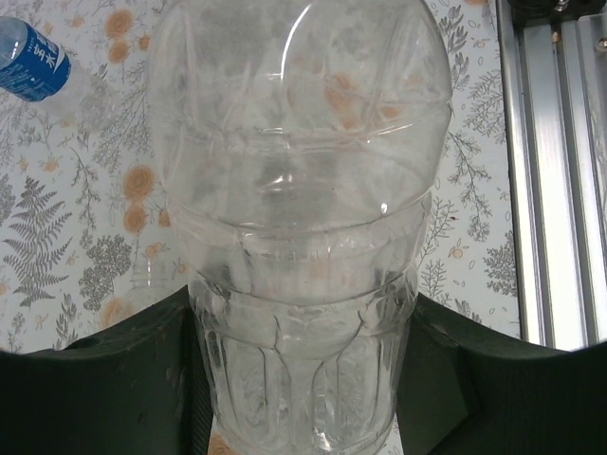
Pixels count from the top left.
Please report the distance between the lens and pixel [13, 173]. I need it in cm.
Roughly 46.0 cm from the viewpoint.
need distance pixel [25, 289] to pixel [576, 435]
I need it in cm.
Estimated: 51.9 cm.
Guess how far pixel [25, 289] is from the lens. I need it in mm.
Approximately 424 mm.
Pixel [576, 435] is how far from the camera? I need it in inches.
That's 1.7 in.
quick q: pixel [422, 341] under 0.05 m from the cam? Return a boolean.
False
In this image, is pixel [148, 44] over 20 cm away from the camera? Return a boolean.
True
